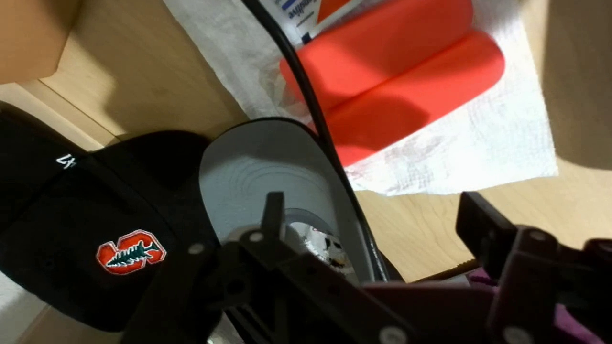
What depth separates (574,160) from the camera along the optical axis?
0.761 ft

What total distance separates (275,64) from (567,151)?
198 millimetres

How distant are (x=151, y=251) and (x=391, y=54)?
0.24 m

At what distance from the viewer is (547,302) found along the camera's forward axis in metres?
0.08

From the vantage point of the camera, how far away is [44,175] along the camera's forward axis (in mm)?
280

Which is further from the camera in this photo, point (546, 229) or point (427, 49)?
point (546, 229)

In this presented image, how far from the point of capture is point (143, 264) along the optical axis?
299mm

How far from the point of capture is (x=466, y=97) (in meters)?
0.20

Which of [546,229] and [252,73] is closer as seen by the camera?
[252,73]

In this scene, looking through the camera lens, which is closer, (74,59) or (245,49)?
(245,49)

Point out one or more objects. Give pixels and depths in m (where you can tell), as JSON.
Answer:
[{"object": "white sheet", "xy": [483, 148], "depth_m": 0.233}, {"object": "red case", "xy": [401, 71], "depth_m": 0.198}, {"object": "black cable", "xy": [306, 84]}]

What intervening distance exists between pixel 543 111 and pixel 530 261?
5.87 inches

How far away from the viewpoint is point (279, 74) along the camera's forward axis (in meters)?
0.23

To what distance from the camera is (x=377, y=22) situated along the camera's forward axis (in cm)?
18.1

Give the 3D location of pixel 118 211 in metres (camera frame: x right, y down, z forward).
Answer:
(-0.153, 0.031, 0.283)

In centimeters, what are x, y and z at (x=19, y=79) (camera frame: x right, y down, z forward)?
(-20.5, -6.7, 24.9)

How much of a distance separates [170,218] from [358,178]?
157 millimetres

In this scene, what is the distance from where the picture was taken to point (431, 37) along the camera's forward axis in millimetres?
183
